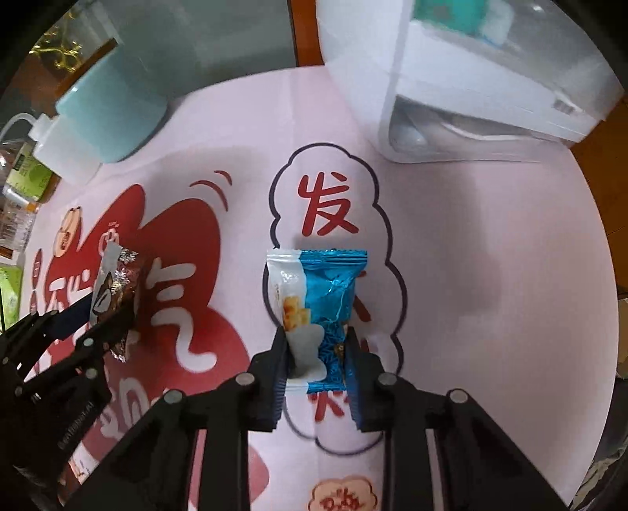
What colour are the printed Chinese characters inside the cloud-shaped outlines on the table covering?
The characters are red.

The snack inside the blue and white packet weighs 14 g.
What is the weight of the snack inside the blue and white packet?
14 g

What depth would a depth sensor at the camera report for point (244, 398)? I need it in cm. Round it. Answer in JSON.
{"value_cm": 7}

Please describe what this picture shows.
A black gripper is positioned around a small blue and white packet on a pale table covering printed with red designs and Chinese characters, with another gripper holding a brown packet at the left and various containers near the far edge.

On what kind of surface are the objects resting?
They are resting on a rounded tabletop with a pale pink covering that bears printed designs.

